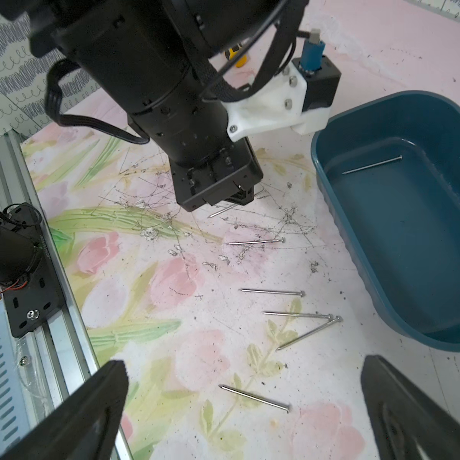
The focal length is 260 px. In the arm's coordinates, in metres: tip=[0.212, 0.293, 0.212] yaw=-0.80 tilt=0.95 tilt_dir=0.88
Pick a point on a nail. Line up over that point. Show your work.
Nail: pixel (266, 401)
Where the gripper would land: (271, 370)
Gap right in the picture ≈ -0.007 m
Gap up in the picture ≈ -0.026 m
Picture right, in the arm's axes = (cos(yaw), sin(yaw)) = (cos(-0.80), sin(-0.80)) = (0.697, -0.717)
Picture up, in the arm's axes = (-sin(yaw), cos(yaw)) = (0.717, 0.697)
Move = gap right * picture right + gap up * picture up = -0.007 * (0.697, -0.717) + (-0.026) * (0.717, 0.697) = (-0.024, -0.013) m
Target = tip + move = (0.212, 0.293) + (-0.024, -0.013) = (0.188, 0.280) m
Distance to move = sqrt((-0.024)^2 + (-0.013)^2) = 0.027 m
Lined up to begin with (within 0.02 m)? 0.027 >= 0.02, so no
